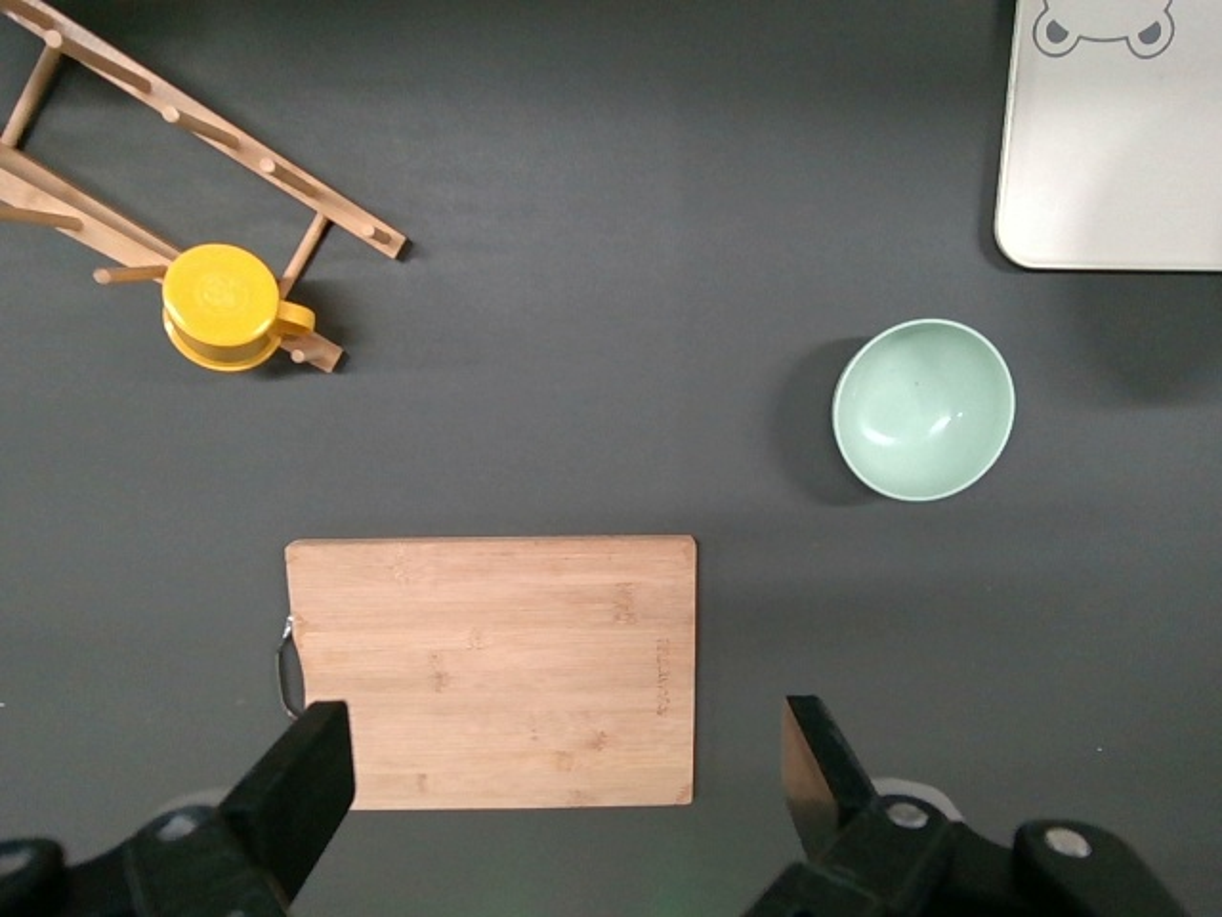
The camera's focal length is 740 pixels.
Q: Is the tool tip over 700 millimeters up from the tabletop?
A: no
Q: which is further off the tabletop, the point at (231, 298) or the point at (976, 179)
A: The point at (231, 298) is higher.
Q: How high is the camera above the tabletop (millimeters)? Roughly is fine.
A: The camera is at 587 millimeters.
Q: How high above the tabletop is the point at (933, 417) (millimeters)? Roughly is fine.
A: Its height is 15 millimeters.
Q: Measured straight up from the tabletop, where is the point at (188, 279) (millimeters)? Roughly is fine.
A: It's 112 millimeters up.
